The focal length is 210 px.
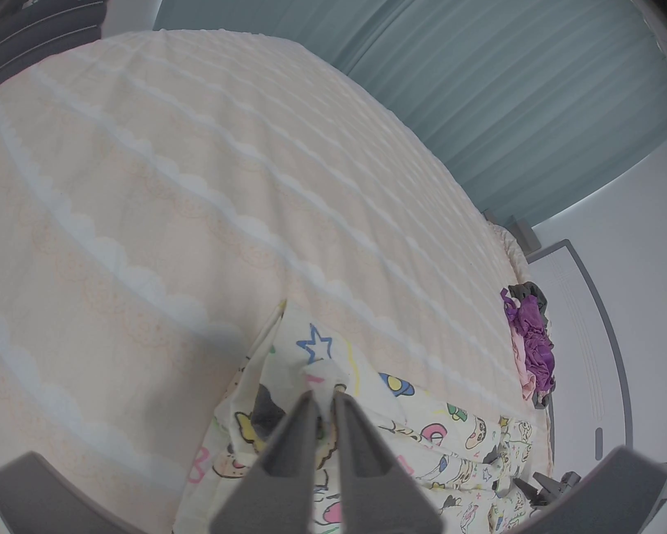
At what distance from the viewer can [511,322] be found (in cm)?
51.6

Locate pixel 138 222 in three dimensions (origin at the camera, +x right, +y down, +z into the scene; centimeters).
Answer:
(-11.8, -3.0, 10.0)

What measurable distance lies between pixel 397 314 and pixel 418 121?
4.525 ft

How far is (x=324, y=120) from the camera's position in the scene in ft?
1.094

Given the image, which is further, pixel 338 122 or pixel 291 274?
pixel 338 122

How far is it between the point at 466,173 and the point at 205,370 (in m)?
1.644

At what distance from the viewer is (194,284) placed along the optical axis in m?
0.107

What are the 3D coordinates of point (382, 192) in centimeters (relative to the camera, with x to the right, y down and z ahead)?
(7.5, -11.5, 31.7)

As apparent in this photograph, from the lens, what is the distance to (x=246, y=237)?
0.467 ft

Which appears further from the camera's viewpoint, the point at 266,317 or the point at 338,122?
the point at 338,122

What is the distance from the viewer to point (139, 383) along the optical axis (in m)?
0.068

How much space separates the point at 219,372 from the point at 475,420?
0.286m

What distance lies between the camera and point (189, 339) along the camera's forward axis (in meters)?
0.093

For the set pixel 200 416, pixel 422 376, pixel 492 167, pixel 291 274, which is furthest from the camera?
pixel 492 167

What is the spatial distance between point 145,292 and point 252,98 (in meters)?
0.292

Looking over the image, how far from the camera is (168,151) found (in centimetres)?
13.2

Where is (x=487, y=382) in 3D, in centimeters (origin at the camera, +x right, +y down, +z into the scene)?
(25.2, 18.2, 27.1)

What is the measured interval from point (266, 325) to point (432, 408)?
6.56 inches

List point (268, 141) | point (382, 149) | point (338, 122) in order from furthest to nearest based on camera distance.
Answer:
point (382, 149) > point (338, 122) > point (268, 141)

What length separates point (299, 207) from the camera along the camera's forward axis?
18.9 cm

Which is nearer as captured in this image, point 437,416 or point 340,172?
point 437,416

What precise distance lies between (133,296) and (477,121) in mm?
1600

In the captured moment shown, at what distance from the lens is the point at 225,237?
0.434 ft
